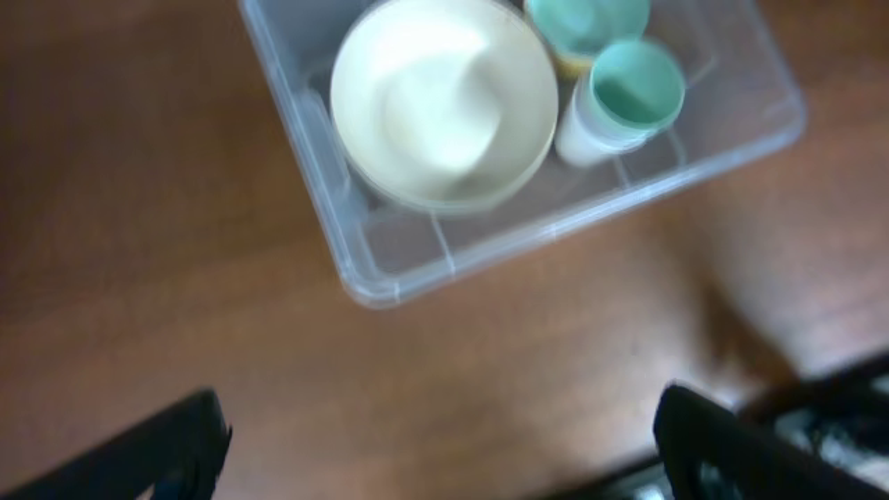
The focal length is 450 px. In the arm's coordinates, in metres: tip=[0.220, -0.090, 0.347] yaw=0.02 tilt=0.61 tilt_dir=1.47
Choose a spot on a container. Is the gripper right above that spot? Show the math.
Container: at (403, 250)
Spot straight below the gripper: (414, 339)
Error right in the image ≈ -0.012 m
Error up in the image ≈ 0.087 m
Image right, in the arm's axes = (cos(yaw), sin(yaw)) = (cos(0.02), sin(0.02)) = (1.000, 0.020)
Image up, in the arm's axes = (-sin(yaw), cos(yaw)) = (-0.020, 1.000)
Move = error right × image right + error up × image up = -0.012 × (1.000, 0.020) + 0.087 × (-0.020, 1.000) = (-0.014, 0.087) m
Goal = tip + move = (0.220, -0.090) + (-0.014, 0.087) = (0.206, -0.003) m
Length of the move = √((-0.014)² + 0.087²) = 0.088 m
Lined up (within 0.02 m)? 0.088 ≥ 0.02, so no
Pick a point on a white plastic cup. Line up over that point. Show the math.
White plastic cup: at (628, 97)
Spot straight below the gripper: (414, 339)
Error right in the image ≈ 0.187 m
Error up in the image ≈ 0.219 m
Image right, in the arm's axes = (cos(yaw), sin(yaw)) = (cos(0.02), sin(0.02)) = (1.000, 0.020)
Image up, in the arm's axes = (-sin(yaw), cos(yaw)) = (-0.020, 1.000)
Move = error right × image right + error up × image up = 0.187 × (1.000, 0.020) + 0.219 × (-0.020, 1.000) = (0.183, 0.223) m
Goal = tip + move = (0.220, -0.090) + (0.183, 0.223) = (0.403, 0.133) m
Length of the move = √(0.183² + 0.223²) = 0.288 m
Lined up before the move (within 0.02 m)? 0.288 ≥ 0.02, so no
